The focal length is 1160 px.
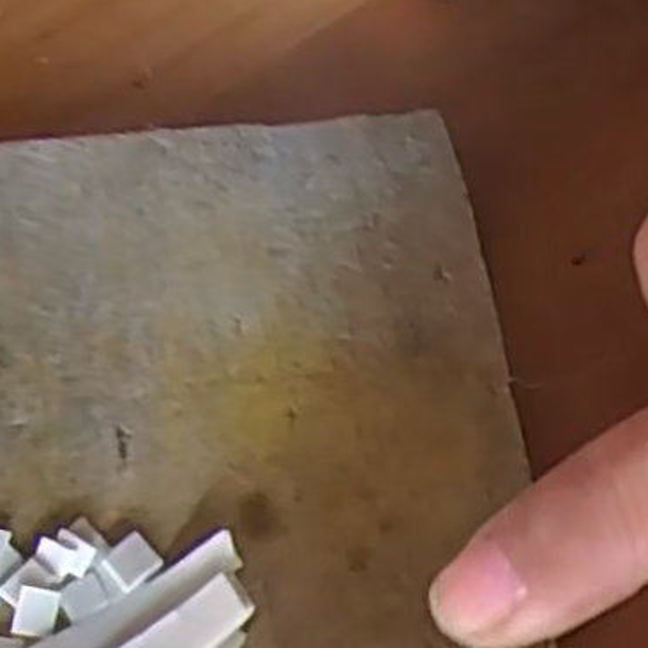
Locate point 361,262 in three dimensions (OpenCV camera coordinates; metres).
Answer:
(0.007, -0.011, 0.205)

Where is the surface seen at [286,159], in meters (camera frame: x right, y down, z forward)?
(-0.007, -0.031, 0.216)

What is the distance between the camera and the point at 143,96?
0.810 ft

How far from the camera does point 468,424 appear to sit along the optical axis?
18.7cm

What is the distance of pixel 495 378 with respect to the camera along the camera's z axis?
0.192 meters

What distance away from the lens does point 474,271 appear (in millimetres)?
203

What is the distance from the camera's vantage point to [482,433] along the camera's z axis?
0.187 m

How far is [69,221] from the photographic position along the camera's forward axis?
0.208 m

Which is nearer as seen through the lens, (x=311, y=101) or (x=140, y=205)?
(x=140, y=205)

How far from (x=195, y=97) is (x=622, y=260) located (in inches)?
3.82

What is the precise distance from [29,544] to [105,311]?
42 millimetres

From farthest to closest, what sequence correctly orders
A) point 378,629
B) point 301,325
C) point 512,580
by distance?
point 301,325 → point 378,629 → point 512,580

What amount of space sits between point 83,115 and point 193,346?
76mm

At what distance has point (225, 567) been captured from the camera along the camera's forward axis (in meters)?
0.171

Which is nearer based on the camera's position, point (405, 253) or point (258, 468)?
point (258, 468)

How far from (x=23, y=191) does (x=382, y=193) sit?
66 millimetres

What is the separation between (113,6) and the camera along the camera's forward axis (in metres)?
0.262

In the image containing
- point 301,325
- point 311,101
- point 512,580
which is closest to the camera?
point 512,580

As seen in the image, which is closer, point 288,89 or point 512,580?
point 512,580

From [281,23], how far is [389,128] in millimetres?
53

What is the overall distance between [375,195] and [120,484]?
0.070 m

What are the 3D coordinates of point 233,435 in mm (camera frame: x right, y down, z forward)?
(-14, 18, 187)

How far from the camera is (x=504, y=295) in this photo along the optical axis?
220 mm
